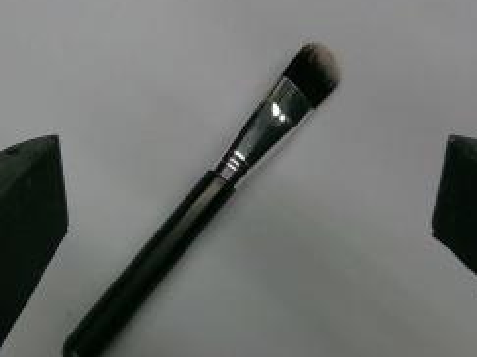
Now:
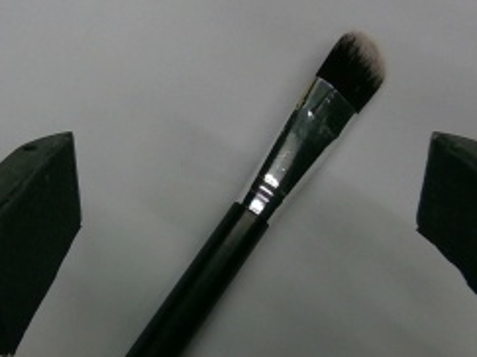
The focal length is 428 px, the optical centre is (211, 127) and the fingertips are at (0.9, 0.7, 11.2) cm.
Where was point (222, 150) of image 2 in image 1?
[202, 129]
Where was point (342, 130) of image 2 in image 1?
[300, 120]
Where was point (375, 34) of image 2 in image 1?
[333, 47]
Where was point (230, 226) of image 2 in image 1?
[201, 191]
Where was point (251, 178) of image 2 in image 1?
[224, 151]
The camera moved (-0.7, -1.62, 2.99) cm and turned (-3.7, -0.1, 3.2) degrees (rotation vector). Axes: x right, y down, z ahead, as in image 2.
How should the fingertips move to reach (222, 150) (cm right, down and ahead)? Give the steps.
Same point in image 1: (202, 129)
Lens distortion: small
With the camera's turn undone = (202, 129) rotated by (3.7, 0.1, -3.2) degrees = (202, 102)
Shift in y = 102 - 150 = -48 px
Pixels from centre = 102 - 127 = -25 px
Depth = (focal length × move down - pixels from centre × move ahead) / shift = (428 × (-1.62) - (-25) × 2.99) / (-48) = (-693.36 - (-74.75)) / (-48) = -618.61 / (-48) = 12.9 cm
Right of the camera = (x - centre x) × depth / focal length = (222 - 211) × 12.9 / 428 = 0.3 cm
Down from the camera = (y - centre y) × depth / focal length = (150 - 127) × 12.9 / 428 = 0.7 cm
Offset = (right, down, depth) - fingertips = (0.3, 0.7, 12.9) - (0.9, 0.7, 11.2) = (-0.6, 0.0, 1.7) cm
Between the fingers? no
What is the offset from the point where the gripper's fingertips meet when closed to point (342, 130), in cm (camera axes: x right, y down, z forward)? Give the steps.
Same point in image 1: (300, 120)
Lens distortion: small
With the camera's turn undone = (300, 120) rotated by (3.7, 0.1, -3.2) degrees = (300, 87)
Shift in y = 87 - 130 = -43 px
Pixels from centre = 87 - 127 = -40 px
Depth = (focal length × move down - pixels from centre × move ahead) / shift = (428 × (-1.62) - (-40) × 2.99) / (-43) = (-693.36 - (-119.6)) / (-43) = -573.76 / (-43) = 13.3 cm
Right of the camera = (x - centre x) × depth / focal length = (342 - 211) × 13.3 / 428 = 4.1 cm
Down from the camera = (y - centre y) × depth / focal length = (130 - 127) × 13.3 / 428 = 0.1 cm
Offset = (right, down, depth) - fingertips = (4.1, 0.1, 13.3) - (0.9, 0.7, 11.2) = (3.2, -0.6, 2.1) cm
Between the fingers? no
